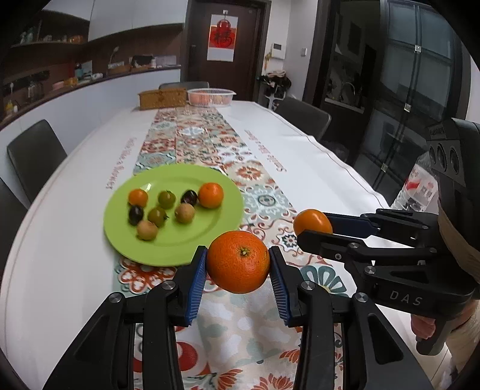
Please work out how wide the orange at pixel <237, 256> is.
3.7 centimeters
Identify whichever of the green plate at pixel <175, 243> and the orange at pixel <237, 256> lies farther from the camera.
the green plate
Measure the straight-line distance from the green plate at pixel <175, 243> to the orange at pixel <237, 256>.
15.3 centimeters
